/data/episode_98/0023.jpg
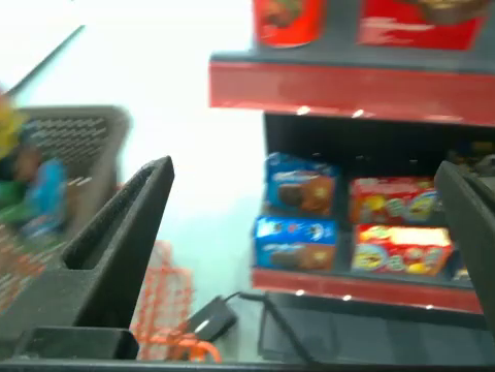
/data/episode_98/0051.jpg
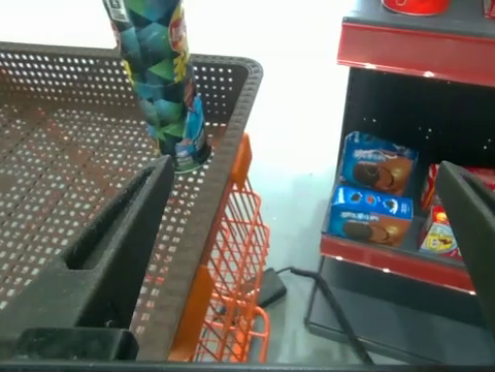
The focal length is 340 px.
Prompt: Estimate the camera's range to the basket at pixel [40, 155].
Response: about 424mm

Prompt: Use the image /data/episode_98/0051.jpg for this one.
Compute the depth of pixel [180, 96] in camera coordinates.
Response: about 324mm

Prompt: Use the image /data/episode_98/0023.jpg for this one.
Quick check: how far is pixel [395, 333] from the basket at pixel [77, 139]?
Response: about 898mm

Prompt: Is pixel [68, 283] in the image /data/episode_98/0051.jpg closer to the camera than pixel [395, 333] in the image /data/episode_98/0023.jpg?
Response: yes

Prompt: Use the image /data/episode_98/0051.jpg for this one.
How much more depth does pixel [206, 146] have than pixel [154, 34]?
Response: about 117mm

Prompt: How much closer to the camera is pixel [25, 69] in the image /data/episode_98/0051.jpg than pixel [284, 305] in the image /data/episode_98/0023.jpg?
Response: 530mm

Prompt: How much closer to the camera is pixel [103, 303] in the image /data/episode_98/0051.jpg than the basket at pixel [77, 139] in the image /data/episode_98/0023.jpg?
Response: 300mm

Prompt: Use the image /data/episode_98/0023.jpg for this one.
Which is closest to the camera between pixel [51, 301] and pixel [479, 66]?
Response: pixel [51, 301]

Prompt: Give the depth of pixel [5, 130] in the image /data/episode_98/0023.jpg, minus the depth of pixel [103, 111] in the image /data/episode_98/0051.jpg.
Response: -193mm

